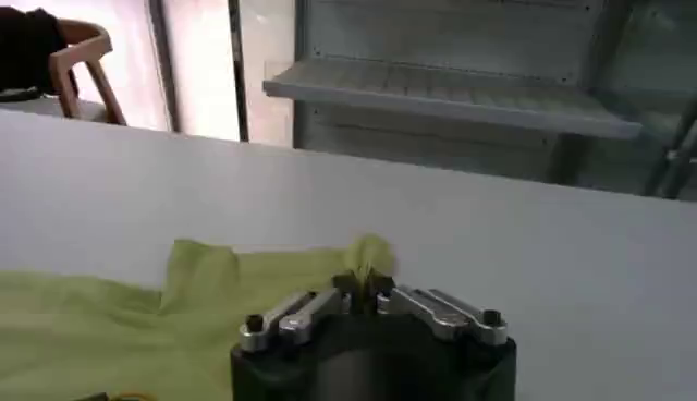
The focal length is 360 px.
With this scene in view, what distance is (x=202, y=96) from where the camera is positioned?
1.667 metres

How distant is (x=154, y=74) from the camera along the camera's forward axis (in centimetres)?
167.1

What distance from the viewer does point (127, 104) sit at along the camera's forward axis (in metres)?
1.787

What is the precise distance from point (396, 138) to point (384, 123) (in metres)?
0.071

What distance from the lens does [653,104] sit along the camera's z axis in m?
0.819

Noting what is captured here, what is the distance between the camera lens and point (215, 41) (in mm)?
1516

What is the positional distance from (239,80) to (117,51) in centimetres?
124.0

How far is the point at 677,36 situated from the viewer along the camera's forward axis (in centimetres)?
86.2

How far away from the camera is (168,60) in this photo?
5.257 ft

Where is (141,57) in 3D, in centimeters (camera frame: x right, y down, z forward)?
(-97.2, -68.9, 164.0)

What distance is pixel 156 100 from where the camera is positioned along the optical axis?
1.743 metres

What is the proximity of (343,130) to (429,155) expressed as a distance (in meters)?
0.328

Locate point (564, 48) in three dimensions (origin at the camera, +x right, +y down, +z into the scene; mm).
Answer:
(636, -476, 1071)

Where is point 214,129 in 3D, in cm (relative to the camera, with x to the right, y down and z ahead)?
(-67.4, -38.0, 174.8)

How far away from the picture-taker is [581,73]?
1.074 metres
